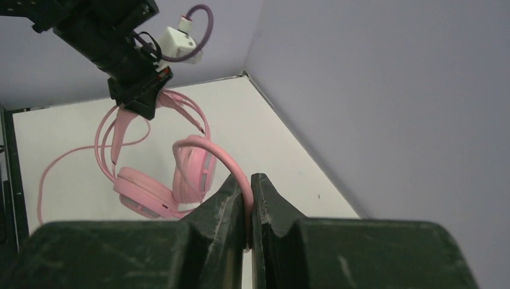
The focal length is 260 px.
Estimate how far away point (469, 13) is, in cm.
42.6
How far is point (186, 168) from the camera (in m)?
0.357
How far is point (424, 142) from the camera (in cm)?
53.7
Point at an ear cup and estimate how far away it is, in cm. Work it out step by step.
Position in the image: (145, 195)
Opposite edges: (115, 180), (176, 211)
Apparent span = sqrt((176 - 115)^2 + (211 - 180)^2) = 68 px
True span ≈ 9.5 cm
Depth = focal length * true span / apparent span = 260 * 9.5 / 68 = 36.3 cm
